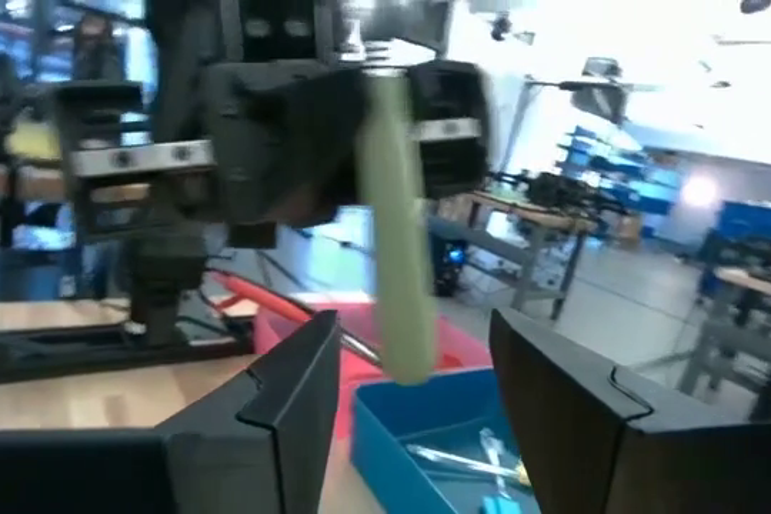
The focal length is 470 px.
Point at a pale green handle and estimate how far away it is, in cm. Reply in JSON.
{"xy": [387, 147], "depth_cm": 13.3}
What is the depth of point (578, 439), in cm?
6.9
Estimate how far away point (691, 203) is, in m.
5.112
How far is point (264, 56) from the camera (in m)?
0.210
